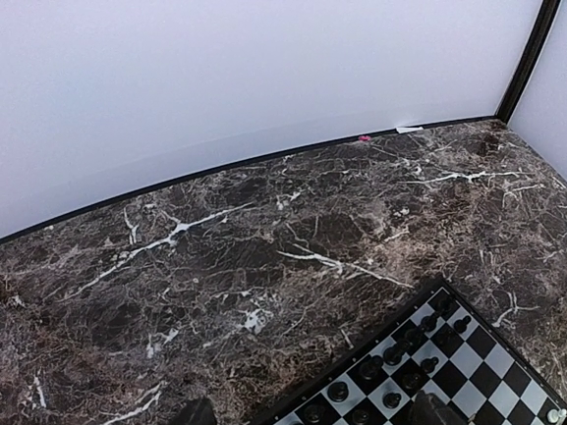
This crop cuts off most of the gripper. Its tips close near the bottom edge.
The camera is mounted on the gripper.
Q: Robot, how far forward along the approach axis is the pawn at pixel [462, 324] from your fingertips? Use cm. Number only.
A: 21.1
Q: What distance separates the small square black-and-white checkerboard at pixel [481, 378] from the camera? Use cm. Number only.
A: 30.6
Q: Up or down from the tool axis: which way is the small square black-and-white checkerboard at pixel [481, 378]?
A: down
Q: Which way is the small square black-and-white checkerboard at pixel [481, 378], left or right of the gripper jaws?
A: right
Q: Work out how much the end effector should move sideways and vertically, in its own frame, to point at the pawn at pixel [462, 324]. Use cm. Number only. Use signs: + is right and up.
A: [17.1, -14.2]
